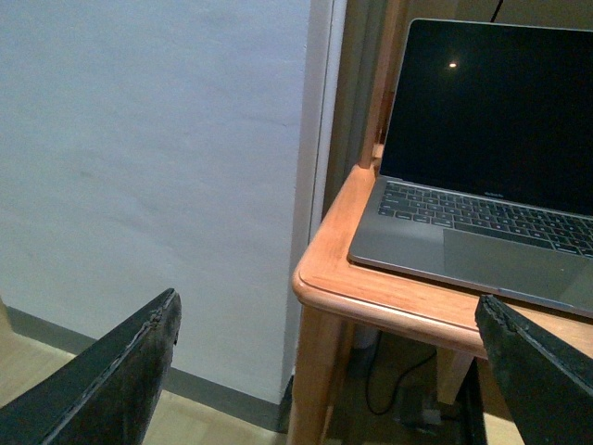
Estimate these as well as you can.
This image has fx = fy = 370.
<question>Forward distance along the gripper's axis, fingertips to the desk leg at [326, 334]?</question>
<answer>18.1 centimeters.</answer>
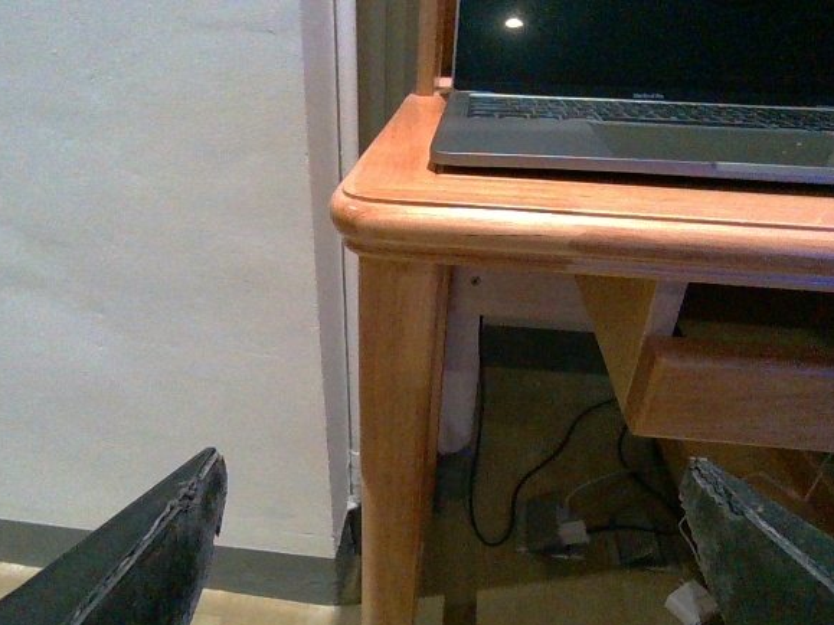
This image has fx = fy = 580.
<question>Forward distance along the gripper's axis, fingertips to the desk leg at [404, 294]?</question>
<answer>18.4 centimeters.</answer>
